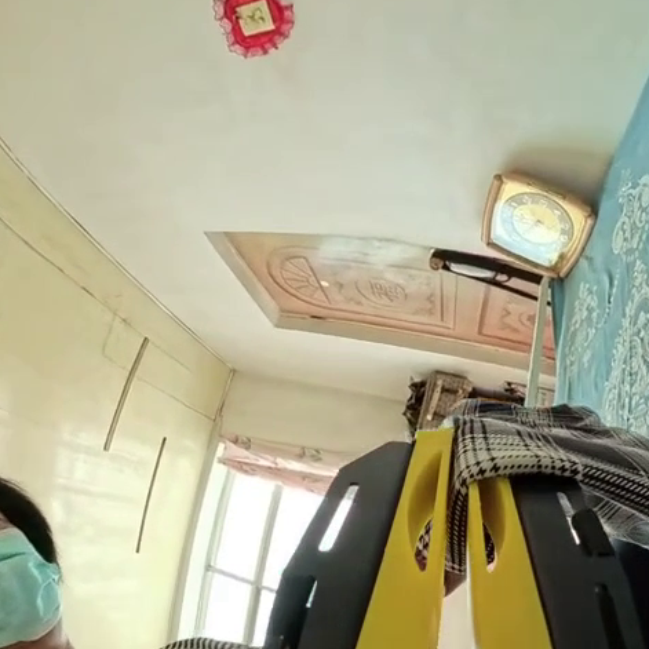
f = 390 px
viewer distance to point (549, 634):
43 mm
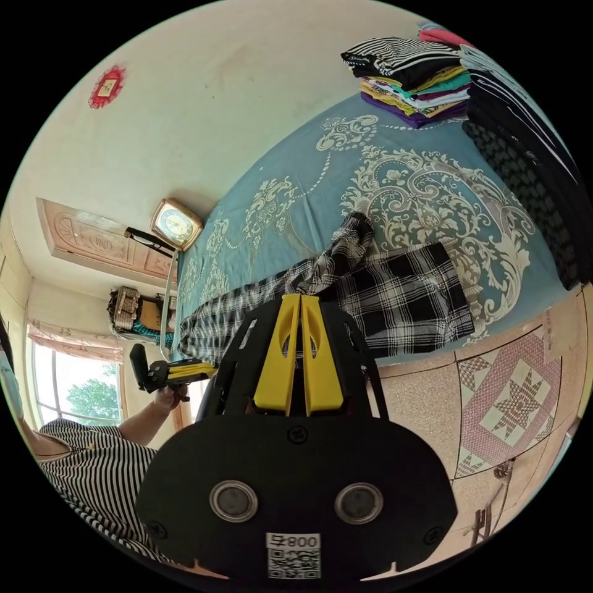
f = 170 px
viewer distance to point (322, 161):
435 mm
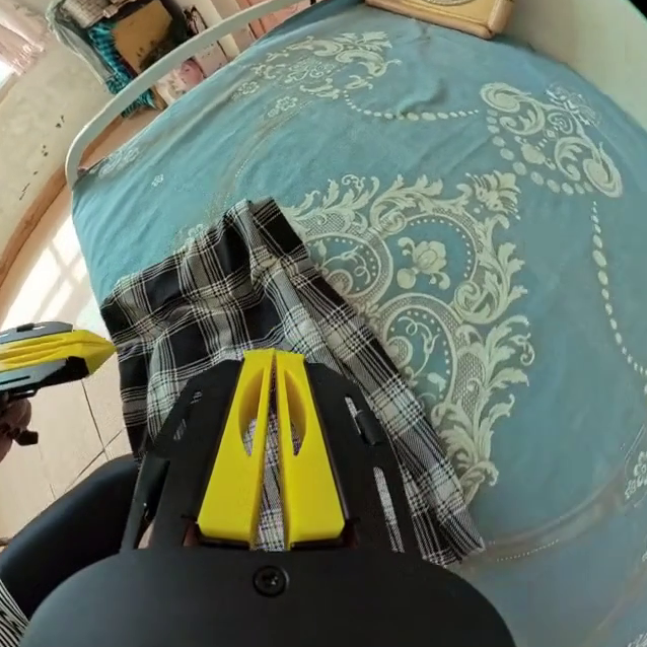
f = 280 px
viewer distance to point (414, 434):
208 mm
